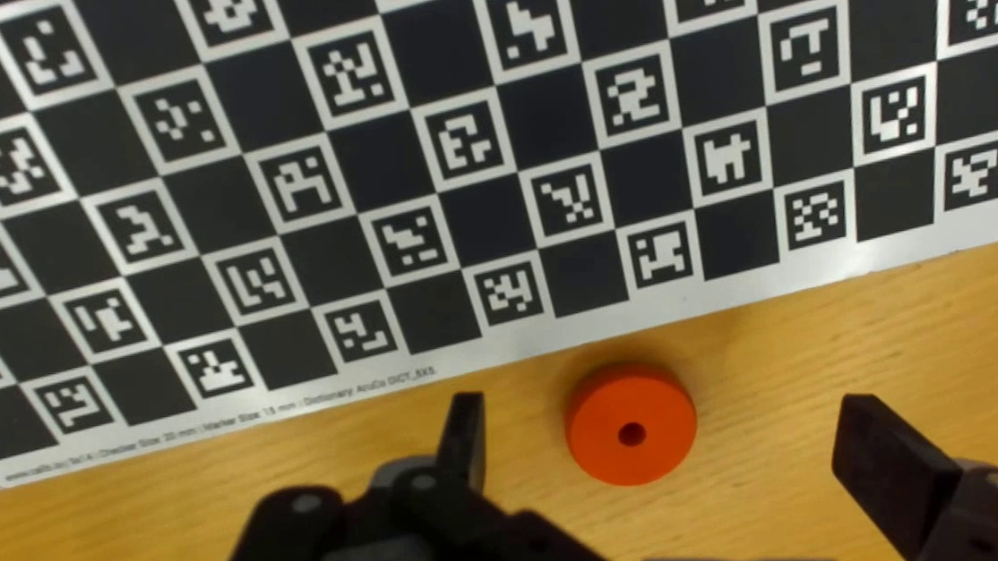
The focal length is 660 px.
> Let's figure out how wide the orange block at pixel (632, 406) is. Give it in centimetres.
3.7 centimetres
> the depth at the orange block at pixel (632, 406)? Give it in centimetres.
18.2 centimetres
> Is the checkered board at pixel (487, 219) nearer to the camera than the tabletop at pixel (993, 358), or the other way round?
The checkered board
